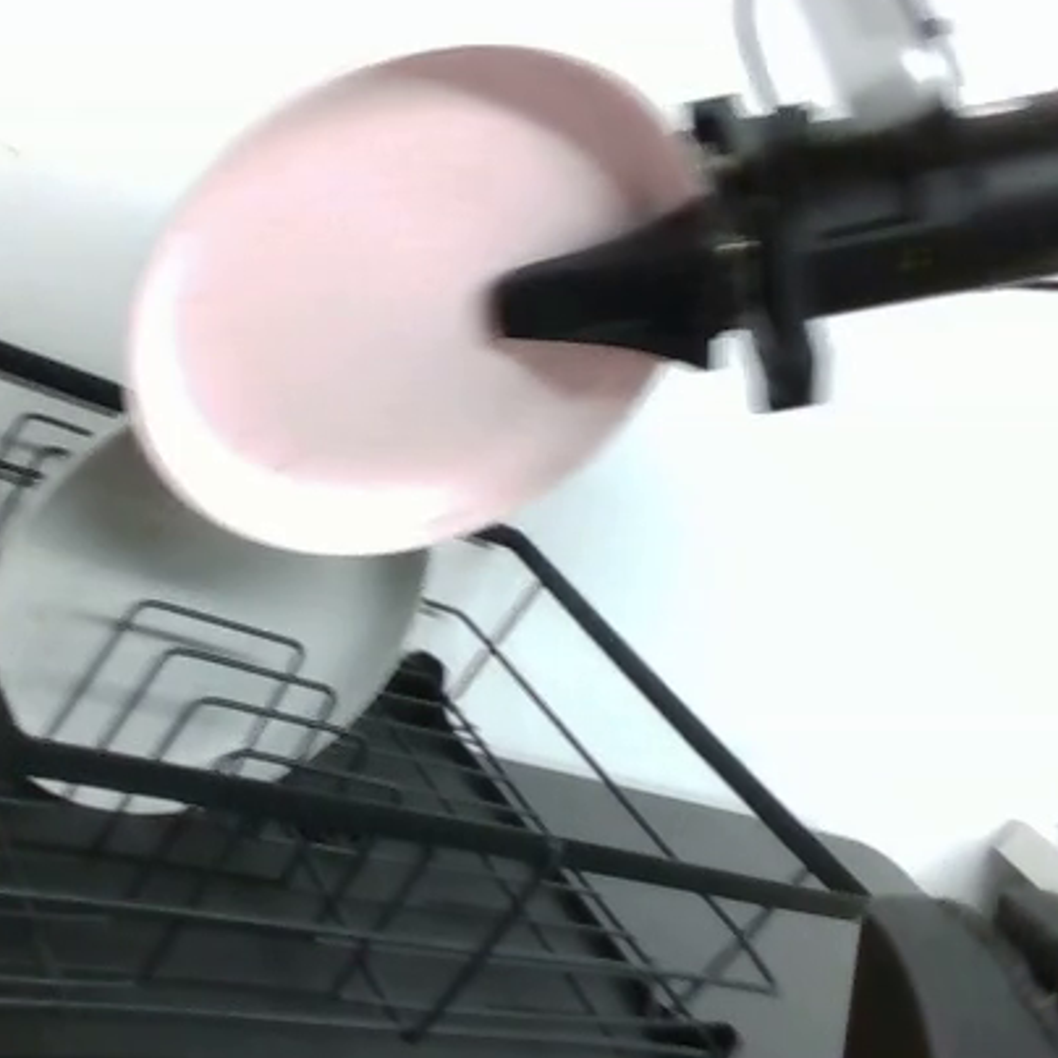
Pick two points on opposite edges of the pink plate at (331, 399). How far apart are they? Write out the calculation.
True size ≈ 17.6 cm
Opposite edges: (344, 554), (463, 49)
Apparent size = √((463 − 344)² + (554 − 49)²) = 519 px
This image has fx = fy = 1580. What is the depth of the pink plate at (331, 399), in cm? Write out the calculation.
Depth = focal length × true size ÷ apparent size = 1580 × 17.6 ÷ 519 = 53.6 cm
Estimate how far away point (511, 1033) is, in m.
0.674
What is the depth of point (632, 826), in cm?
98.3
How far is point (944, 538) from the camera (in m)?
1.019
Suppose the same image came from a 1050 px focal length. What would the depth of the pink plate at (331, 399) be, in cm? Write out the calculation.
Depth = focal length × true size ÷ apparent size = 1050 × 17.6 ÷ 519 = 35.6 cm
